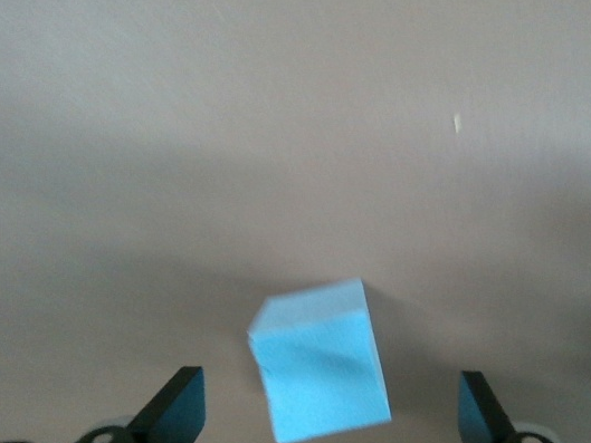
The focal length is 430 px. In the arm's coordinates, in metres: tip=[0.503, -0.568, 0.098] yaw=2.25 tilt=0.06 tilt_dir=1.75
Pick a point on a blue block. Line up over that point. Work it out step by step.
Blue block: at (321, 363)
Where the gripper would land: (333, 356)
Offset right in the image ≈ -0.006 m
Offset up in the image ≈ -0.003 m
Image right, in the arm's axes = (cos(yaw), sin(yaw)) = (cos(2.25), sin(2.25)) = (-0.628, 0.778)
Image up, in the arm's axes = (-sin(yaw), cos(yaw)) = (-0.778, -0.628)
Move = offset right * image right + offset up * image up = -0.006 * (-0.628, 0.778) + (-0.003) * (-0.778, -0.628) = (0.006, -0.003) m
New position = tip + move = (0.503, -0.568) + (0.006, -0.003) = (0.509, -0.571) m
Length of the move = sqrt(0.006^2 + (-0.003)^2) = 0.007 m
Lined up already (within 0.02 m)? 0.007 < 0.02, so yes
